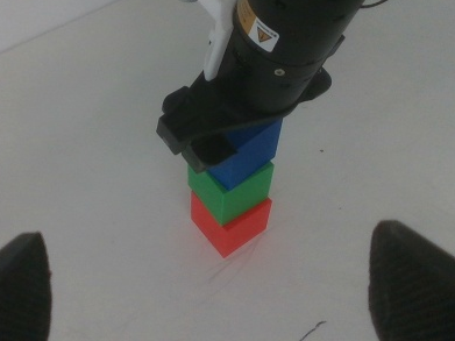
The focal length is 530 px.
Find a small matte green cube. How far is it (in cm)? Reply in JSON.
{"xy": [226, 203], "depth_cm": 40.7}
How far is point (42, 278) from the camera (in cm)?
11.2
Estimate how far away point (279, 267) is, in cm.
47.3
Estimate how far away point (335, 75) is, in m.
0.618
